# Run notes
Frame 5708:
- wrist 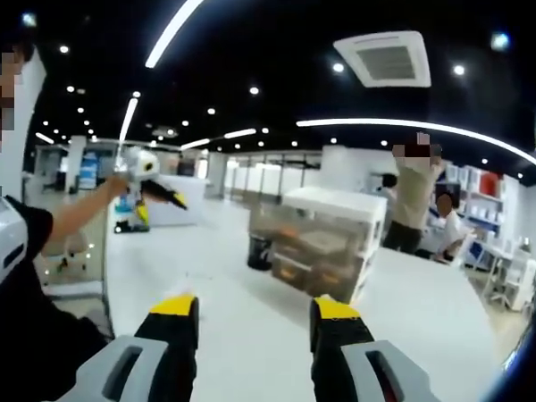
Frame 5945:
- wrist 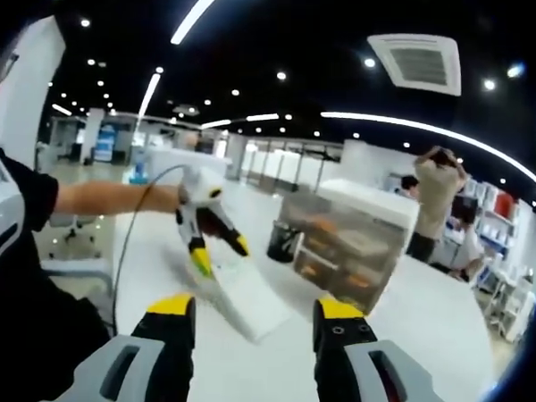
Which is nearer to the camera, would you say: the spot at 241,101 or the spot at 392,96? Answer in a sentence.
Of the spot at 241,101 and the spot at 392,96, the camera is closer to the spot at 392,96.

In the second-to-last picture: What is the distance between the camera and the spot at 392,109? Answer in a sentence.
The photo places the spot at 392,109 at a depth of 101.5 in.

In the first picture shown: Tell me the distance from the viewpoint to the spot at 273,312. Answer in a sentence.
The camera is separated from the spot at 273,312 by 12.9 in.

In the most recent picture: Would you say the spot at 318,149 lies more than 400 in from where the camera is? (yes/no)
No.

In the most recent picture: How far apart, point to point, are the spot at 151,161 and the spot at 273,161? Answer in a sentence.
The distance of the spot at 151,161 from the spot at 273,161 is about 186.7 in.

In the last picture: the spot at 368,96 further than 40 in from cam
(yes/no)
Yes.

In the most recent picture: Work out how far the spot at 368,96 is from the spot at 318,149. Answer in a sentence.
Measured in 3D, the distance from the spot at 368,96 to the spot at 318,149 is 101.7 in.

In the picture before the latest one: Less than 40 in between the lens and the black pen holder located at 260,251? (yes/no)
Yes.

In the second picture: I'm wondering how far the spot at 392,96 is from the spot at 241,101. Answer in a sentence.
The actual distance between the spot at 241,101 and the spot at 392,96 is close to 138.0 in.

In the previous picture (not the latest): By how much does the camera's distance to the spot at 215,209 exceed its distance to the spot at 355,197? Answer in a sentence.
Along the optical axis, the spot at 215,209 is offset behind the spot at 355,197 by 41.7 in.

